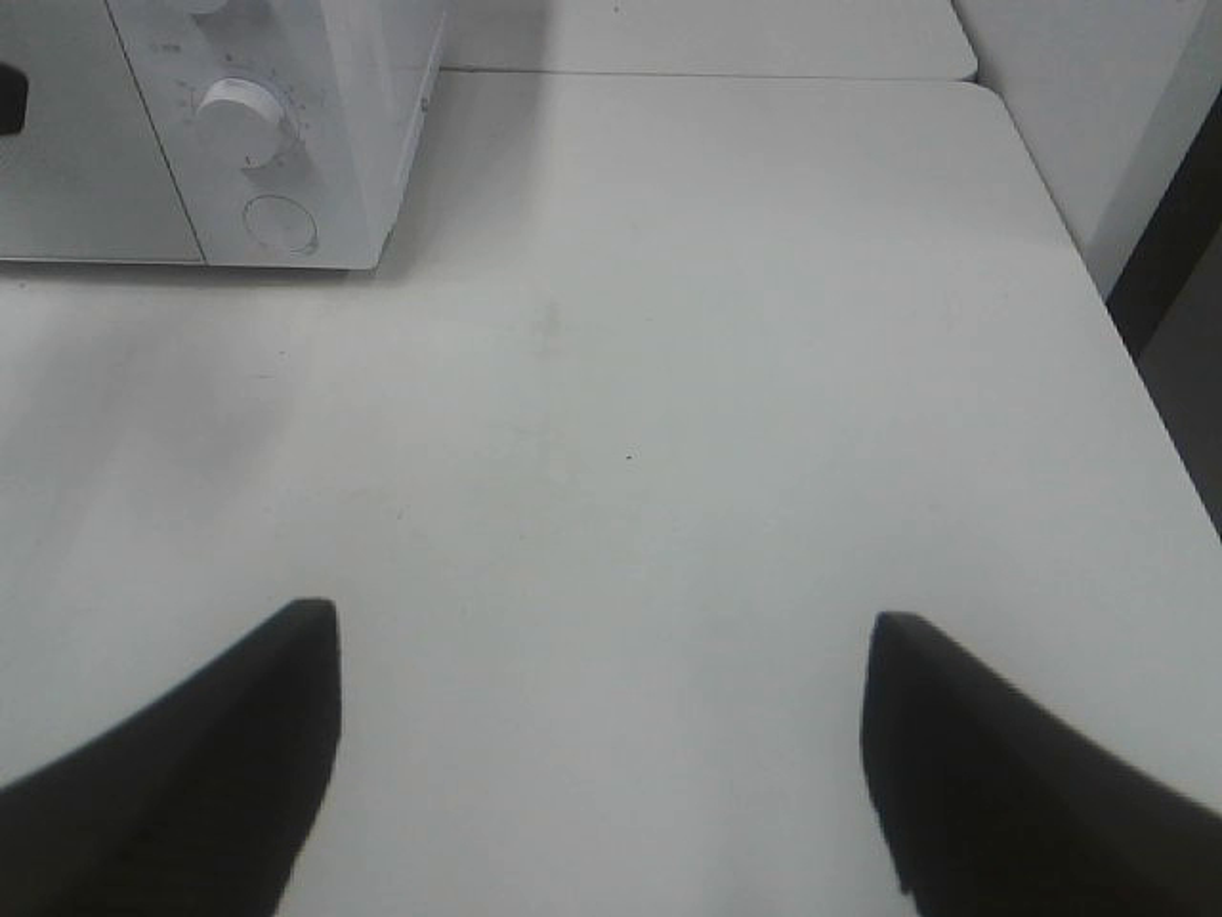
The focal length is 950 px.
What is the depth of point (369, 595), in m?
0.402
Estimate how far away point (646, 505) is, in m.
0.433
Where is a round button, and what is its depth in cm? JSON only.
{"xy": [243, 125], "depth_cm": 43.0}
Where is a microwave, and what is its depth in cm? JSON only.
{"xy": [180, 132], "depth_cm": 45.1}
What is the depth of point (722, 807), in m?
0.346
